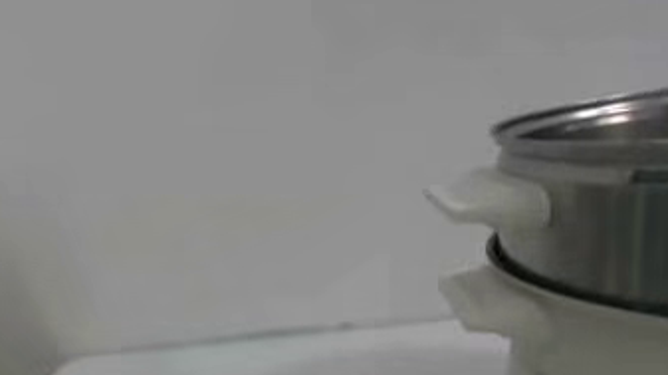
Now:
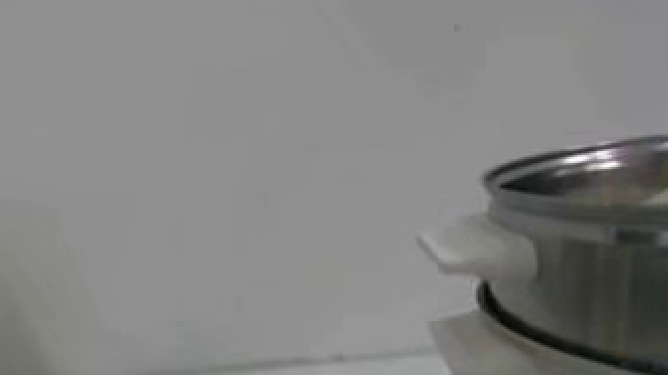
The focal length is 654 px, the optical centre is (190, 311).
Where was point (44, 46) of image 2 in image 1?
[43, 13]
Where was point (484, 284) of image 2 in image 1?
[494, 238]
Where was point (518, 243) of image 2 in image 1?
[529, 189]
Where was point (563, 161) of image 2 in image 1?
[574, 116]
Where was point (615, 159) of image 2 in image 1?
[626, 113]
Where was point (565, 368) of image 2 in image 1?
[577, 315]
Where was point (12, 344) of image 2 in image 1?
[17, 317]
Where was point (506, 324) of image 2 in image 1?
[517, 275]
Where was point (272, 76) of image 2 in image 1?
[275, 39]
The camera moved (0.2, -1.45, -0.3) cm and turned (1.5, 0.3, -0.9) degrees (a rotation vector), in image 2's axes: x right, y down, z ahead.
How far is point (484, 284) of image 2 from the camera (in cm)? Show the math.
Same point in image 1: (494, 238)
Lens distortion: small
Corrected for the turn = (494, 238) rotated by (-1.5, -0.3, 0.9) degrees = (490, 260)
Parallax in y = 260 − 284 = -24 px
Pixels from centre = 260 − 311 = -51 px
Depth = (focal length × move down − pixels from centre × move ahead) / parallax = (654 × (-1.45) − (-51) × (-0.3)) / (-24) = (-948.3 − 15.3) / (-24) = -963.6 / (-24) = 40.1 cm
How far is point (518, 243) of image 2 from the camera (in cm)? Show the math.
Same point in image 1: (529, 189)
Lens distortion: small
Corrected for the turn = (529, 189) rotated by (-1.5, -0.3, 0.9) degrees = (525, 212)
Parallax in y = 212 − 243 = -31 px
Pixels from centre = 212 − 311 = -99 px
Depth = (focal length × move down − pixels from centre × move ahead) / parallax = (654 × (-1.45) − (-99) × (-0.3)) / (-31) = (-948.3 − 29.7) / (-31) = -978 / (-31) = 31.5 cm
